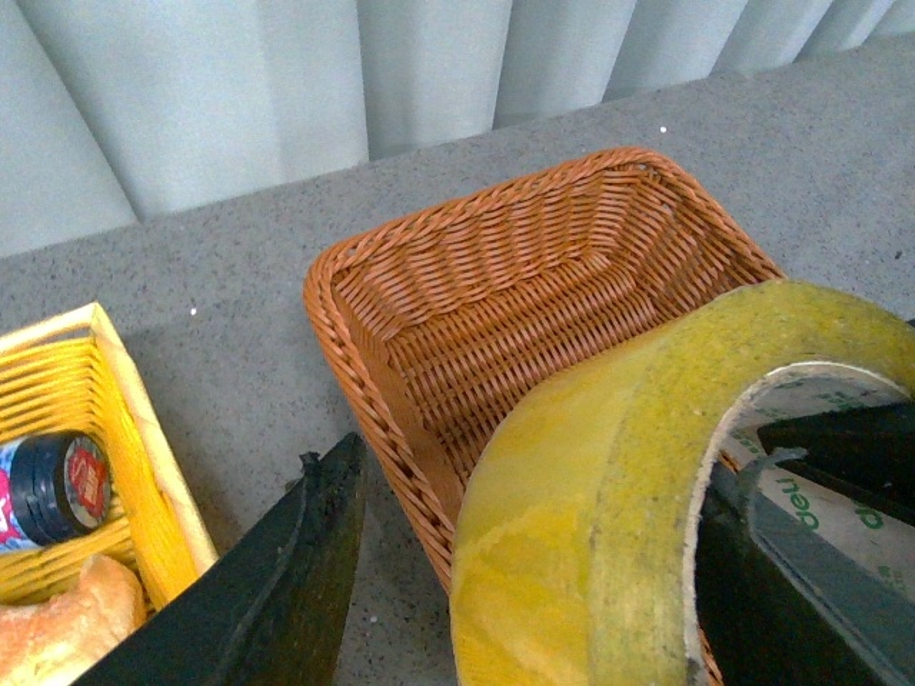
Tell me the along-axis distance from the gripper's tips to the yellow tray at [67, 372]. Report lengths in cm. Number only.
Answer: 14.6
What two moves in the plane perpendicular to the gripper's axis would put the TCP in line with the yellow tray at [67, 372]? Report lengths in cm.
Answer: 19.2 left, 7.4 down
